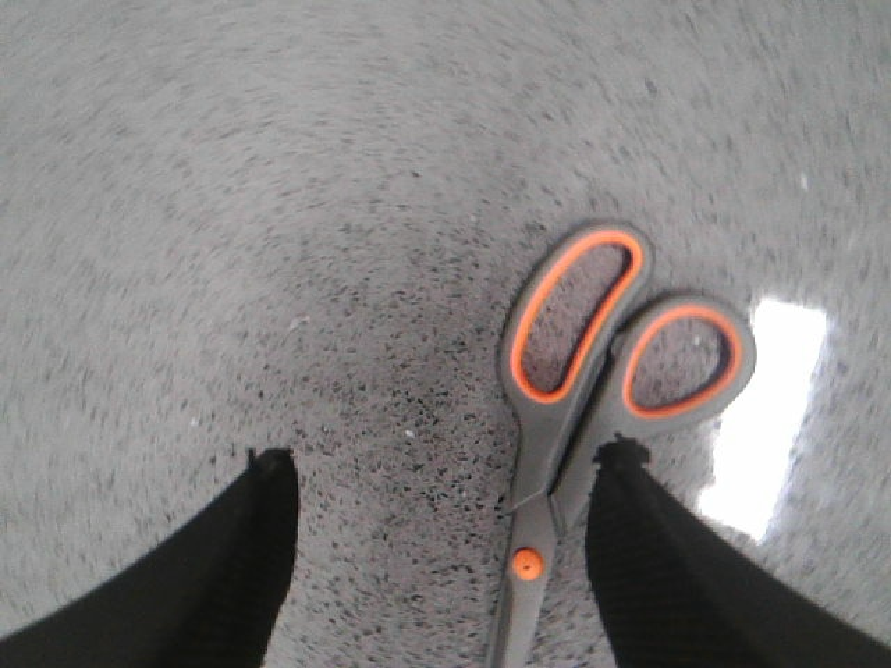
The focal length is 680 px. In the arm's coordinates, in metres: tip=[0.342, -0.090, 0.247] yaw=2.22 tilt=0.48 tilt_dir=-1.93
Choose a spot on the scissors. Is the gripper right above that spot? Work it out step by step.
Scissors: at (574, 418)
Where the gripper would land: (532, 421)
Offset right in the picture ≈ 0.014 m
Offset up in the picture ≈ 0.002 m
Picture right, in the arm's axes = (cos(yaw), sin(yaw)) = (cos(2.22), sin(2.22)) = (-0.605, 0.797)
Picture up, in the arm's axes = (-sin(yaw), cos(yaw)) = (-0.797, -0.605)
Move = offset right * picture right + offset up * picture up = 0.014 * (-0.605, 0.797) + 0.002 * (-0.797, -0.605) = (-0.010, 0.010) m
New position = tip + move = (0.342, -0.090) + (-0.010, 0.010) = (0.332, -0.080) m
Length of the move = sqrt((-0.010)^2 + 0.010^2) = 0.014 m
Lined up (within 0.02 m)? 0.014 < 0.02, so yes
